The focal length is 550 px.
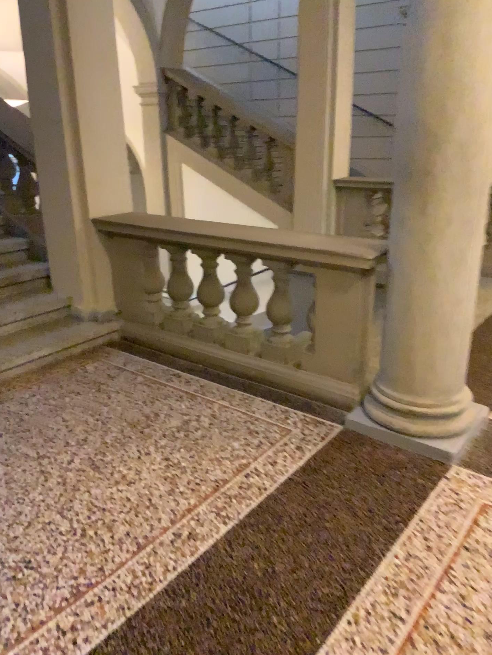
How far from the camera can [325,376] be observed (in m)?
2.97

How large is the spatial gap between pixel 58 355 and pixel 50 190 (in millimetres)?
1162

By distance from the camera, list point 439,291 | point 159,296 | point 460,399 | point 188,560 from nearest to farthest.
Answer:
point 188,560
point 439,291
point 460,399
point 159,296

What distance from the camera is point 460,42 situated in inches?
80.3

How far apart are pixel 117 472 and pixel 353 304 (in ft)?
4.55

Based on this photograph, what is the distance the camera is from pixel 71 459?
2.54m

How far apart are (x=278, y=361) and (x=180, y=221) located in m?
1.06

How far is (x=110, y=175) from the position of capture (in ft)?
12.1

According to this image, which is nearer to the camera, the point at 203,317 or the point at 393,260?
the point at 393,260

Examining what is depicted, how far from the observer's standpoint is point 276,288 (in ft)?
10.3

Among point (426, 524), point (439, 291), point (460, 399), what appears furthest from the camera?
point (460, 399)

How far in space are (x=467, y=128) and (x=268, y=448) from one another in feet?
5.29

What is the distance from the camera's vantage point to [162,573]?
74.7 inches

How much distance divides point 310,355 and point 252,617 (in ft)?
5.12

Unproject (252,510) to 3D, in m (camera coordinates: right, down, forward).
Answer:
(0.03, 0.73, 2.19)

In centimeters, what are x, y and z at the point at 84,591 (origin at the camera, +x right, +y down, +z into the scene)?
(-53, 87, 182)

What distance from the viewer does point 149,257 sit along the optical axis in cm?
365

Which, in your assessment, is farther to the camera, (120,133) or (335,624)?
(120,133)

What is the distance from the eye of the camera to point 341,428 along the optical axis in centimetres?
276

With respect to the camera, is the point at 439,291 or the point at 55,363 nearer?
the point at 439,291

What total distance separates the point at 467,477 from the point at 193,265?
199cm

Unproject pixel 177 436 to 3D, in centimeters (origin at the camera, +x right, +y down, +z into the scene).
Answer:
(-34, 54, 272)

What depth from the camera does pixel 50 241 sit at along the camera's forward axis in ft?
13.0
